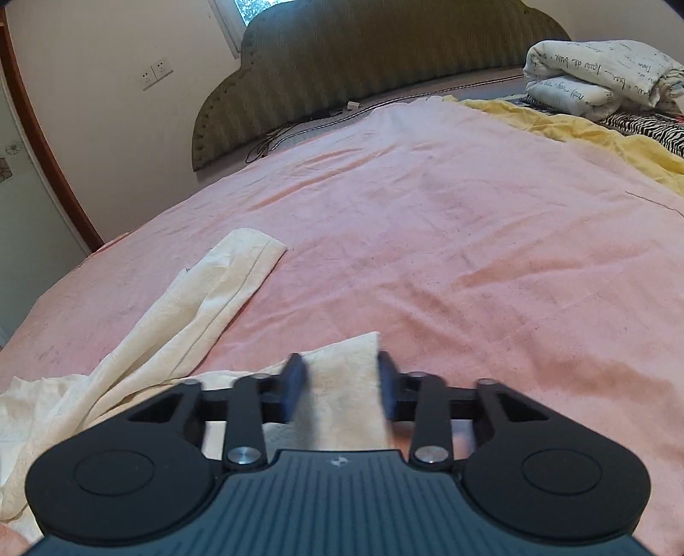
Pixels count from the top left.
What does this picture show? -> A black gripper reaches over a bed with a pink sheet, where a cream cloth lies in front of it and a padded headboard stands behind.
how far is the spot at (102, 404) from the green padded headboard at (364, 56) in real life
A rough figure will do. -> 142 cm
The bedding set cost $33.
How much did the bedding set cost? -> The bedding set cost $33.
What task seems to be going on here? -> The gripper seems to be handling or folding a cream-coloured cloth.
Find the depth of the green padded headboard at (364, 56). A rough figure will do. -> 108 cm
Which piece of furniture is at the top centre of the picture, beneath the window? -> A padded headboard
